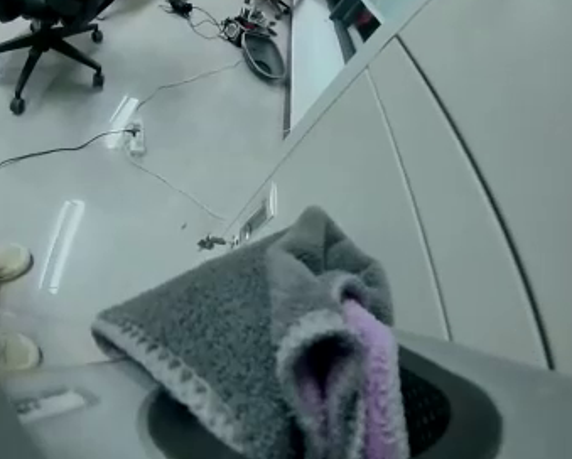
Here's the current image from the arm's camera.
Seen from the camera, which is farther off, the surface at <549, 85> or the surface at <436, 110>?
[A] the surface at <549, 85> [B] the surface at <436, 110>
[B] the surface at <436, 110>
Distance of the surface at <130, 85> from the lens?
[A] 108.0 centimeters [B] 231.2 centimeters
[A] 108.0 centimeters
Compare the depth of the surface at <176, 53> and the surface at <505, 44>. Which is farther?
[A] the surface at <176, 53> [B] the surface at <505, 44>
[A] the surface at <176, 53>
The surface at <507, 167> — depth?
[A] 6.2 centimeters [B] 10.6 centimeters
[A] 6.2 centimeters
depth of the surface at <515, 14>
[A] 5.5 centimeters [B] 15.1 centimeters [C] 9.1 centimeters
[A] 5.5 centimeters
